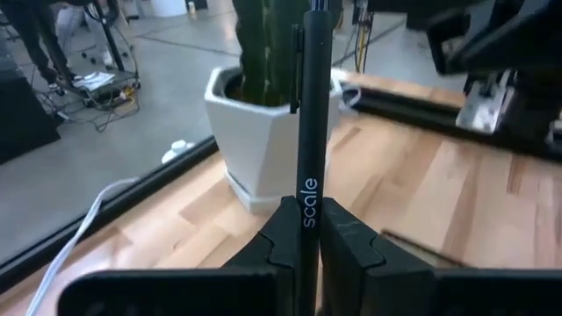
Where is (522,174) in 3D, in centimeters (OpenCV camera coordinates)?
(30.2, 1.8, 35.6)

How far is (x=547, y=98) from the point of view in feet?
1.156

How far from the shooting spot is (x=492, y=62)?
0.193 metres

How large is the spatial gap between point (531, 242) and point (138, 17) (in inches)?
255.95

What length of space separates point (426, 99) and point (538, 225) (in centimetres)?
26.5

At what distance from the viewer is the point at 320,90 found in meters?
0.097

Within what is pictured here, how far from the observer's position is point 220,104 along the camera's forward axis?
0.251m

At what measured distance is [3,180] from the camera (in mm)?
1824

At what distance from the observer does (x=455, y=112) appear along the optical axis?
0.456 m

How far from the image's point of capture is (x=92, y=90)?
2.583m

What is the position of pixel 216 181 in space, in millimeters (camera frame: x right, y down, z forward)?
(-89, 28, 377)

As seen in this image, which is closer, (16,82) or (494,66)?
(494,66)

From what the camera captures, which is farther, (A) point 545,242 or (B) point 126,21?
(B) point 126,21

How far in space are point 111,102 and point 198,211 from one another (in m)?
2.853

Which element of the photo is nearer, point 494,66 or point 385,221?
point 494,66

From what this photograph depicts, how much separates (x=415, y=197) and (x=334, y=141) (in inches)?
5.88

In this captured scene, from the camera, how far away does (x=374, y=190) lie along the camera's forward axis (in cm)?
34.8

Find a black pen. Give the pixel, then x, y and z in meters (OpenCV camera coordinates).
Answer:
(313, 104), at (0.010, -0.019, 0.098)
